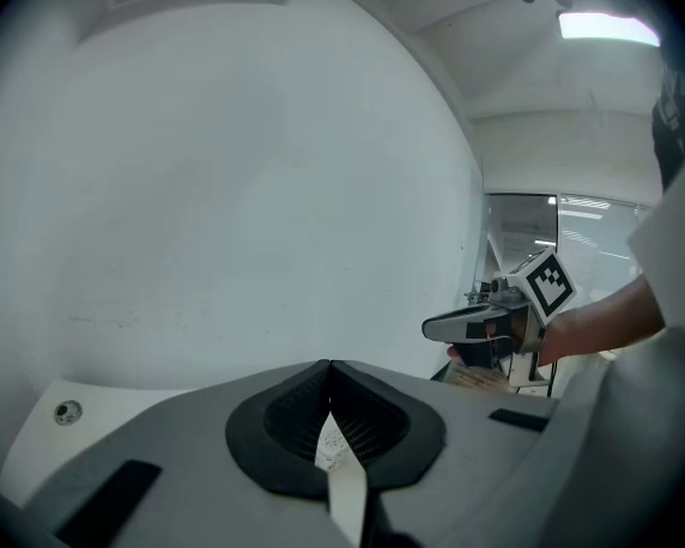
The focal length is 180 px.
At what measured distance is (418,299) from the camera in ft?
3.327

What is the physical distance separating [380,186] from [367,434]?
0.744 meters

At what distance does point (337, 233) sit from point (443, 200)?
925 mm

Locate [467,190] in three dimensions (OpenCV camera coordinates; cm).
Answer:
(118.4, -77.3, 144.0)

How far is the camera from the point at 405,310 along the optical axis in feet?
3.060

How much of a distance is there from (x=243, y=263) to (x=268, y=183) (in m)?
0.213

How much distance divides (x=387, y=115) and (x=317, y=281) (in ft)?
2.566

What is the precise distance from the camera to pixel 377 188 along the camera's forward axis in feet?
2.160

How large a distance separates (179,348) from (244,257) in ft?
0.921

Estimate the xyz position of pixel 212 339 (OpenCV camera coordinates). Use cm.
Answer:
(-32.0, 16.5, 37.1)

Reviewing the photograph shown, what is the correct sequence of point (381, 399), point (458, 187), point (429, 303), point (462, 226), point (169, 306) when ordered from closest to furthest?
point (381, 399) < point (169, 306) < point (429, 303) < point (458, 187) < point (462, 226)

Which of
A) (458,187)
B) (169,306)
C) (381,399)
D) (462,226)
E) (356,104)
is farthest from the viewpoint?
(462,226)

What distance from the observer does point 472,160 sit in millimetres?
1555

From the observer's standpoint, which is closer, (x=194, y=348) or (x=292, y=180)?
(x=194, y=348)

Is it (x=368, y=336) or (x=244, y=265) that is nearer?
(x=244, y=265)

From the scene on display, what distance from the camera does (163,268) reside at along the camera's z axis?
11.18 inches

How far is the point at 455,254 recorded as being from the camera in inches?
53.29

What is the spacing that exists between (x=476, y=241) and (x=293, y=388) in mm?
2273

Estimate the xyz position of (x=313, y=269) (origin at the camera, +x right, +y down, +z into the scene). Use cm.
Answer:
(-8.8, -1.3, 53.4)

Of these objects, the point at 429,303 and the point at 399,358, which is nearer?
the point at 399,358

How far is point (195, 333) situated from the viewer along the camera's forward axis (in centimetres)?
34.3

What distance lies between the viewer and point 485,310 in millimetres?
192

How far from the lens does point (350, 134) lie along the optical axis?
0.535 metres
